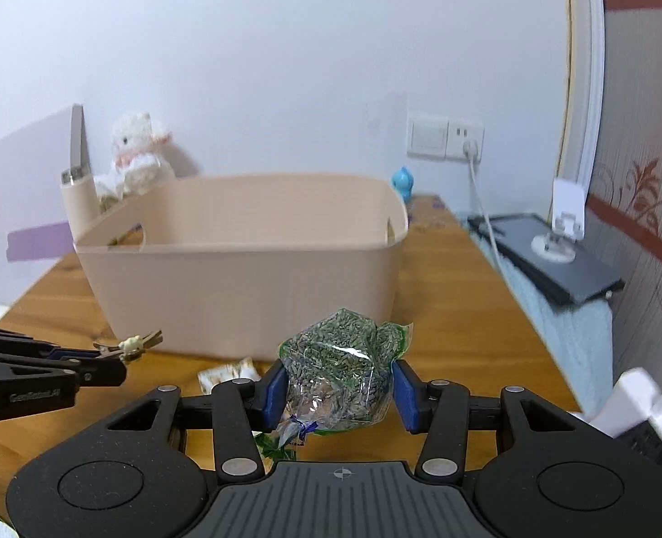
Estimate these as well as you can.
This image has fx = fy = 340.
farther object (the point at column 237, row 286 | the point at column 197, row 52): point at column 197, row 52
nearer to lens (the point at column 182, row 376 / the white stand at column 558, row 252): point at column 182, row 376
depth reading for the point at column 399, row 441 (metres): 0.213
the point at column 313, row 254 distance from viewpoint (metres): 0.213
